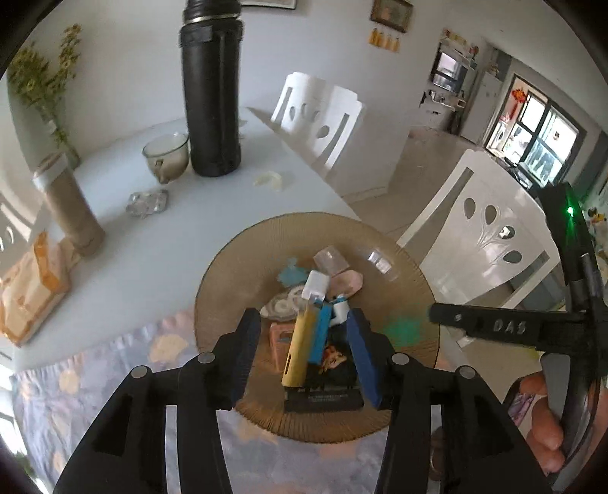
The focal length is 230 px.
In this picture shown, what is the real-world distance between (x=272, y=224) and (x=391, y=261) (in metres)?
0.159

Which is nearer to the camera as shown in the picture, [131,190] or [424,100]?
[131,190]

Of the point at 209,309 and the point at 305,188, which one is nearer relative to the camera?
the point at 209,309

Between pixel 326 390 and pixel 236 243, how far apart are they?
0.625ft

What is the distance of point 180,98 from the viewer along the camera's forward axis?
23.52 inches

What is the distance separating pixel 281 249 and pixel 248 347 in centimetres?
21.3

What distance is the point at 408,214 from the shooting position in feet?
5.591

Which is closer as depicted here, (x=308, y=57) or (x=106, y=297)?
(x=106, y=297)

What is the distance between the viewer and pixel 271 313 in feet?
0.893

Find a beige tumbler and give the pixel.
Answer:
(70, 212)

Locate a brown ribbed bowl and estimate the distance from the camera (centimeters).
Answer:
(236, 273), 26.4 centimeters

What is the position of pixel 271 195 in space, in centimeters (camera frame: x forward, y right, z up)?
(43.1, -5.7, 11.2)

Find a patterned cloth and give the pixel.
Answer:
[114, 365]

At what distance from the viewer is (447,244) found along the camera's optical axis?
0.544m

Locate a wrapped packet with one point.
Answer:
(30,293)

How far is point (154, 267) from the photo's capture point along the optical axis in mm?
304

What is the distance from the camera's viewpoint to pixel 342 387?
21.9 cm

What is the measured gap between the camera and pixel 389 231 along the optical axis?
154.9 cm

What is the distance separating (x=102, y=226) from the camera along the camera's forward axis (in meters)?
0.335

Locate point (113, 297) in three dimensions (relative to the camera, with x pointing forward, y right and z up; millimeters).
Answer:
(260, -281, -65)

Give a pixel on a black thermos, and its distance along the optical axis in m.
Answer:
(211, 98), 0.302 m

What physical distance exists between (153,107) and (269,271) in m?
0.750

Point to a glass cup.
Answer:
[167,155]
